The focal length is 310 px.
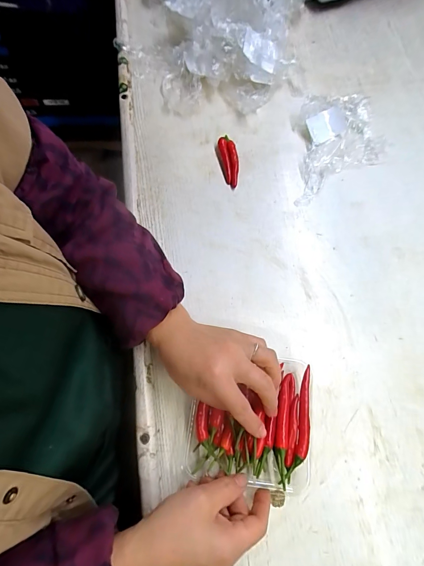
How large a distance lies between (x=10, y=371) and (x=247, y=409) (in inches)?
7.45

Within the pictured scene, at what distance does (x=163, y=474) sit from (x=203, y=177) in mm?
381

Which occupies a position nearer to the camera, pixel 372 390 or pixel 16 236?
pixel 16 236

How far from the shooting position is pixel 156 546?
23.3 cm

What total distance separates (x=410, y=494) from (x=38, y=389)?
0.373m

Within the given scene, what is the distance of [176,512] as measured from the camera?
0.249 m

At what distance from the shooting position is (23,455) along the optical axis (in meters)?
0.207

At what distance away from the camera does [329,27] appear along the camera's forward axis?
1.860 feet

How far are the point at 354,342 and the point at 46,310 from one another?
13.09 inches

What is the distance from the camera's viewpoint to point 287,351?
368mm

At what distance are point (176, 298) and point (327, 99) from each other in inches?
15.38

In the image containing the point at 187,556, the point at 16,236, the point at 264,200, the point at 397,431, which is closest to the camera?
the point at 16,236

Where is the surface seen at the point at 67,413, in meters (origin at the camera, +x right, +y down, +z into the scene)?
(-0.114, 0.103, 0.246)

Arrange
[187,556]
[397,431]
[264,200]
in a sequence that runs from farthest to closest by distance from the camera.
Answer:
1. [264,200]
2. [397,431]
3. [187,556]

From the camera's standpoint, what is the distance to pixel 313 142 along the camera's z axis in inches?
18.30

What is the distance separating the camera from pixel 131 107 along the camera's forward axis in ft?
1.581

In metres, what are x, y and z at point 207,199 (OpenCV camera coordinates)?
(-0.006, -0.118, 0.439)

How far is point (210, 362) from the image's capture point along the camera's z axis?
0.935 feet

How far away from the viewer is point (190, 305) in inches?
15.28

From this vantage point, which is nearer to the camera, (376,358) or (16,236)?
(16,236)

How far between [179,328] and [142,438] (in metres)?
0.120

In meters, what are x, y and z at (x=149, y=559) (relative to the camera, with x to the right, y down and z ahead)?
(-0.046, 0.205, 0.229)
